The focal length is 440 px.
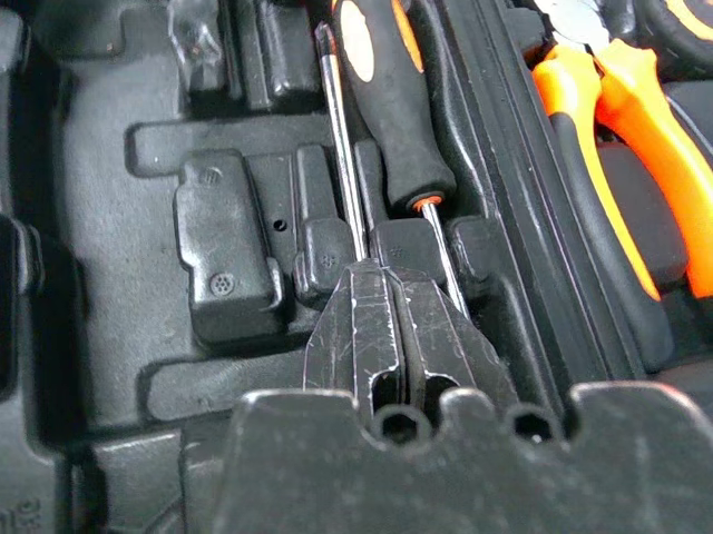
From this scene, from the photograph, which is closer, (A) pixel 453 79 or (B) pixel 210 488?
(B) pixel 210 488

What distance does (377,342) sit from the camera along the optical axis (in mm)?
70

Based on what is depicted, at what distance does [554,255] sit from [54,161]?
14.2cm

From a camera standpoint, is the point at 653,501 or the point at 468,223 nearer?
the point at 653,501

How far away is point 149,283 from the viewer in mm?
121

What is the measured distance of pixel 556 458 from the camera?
4.4cm

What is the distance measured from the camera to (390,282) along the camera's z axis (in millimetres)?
91

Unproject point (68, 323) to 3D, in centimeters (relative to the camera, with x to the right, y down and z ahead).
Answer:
(-7.1, 1.5, 11.0)

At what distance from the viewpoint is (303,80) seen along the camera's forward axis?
13.9 cm

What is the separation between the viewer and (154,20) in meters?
0.14

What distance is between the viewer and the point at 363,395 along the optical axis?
6.1 cm

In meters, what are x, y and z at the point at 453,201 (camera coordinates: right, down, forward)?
(0.030, -0.019, 0.130)

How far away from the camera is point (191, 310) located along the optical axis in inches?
4.13

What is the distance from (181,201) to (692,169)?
14.7cm

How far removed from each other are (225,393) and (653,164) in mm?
146

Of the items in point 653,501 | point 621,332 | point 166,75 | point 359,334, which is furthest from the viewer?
point 166,75

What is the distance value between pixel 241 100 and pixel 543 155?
92mm
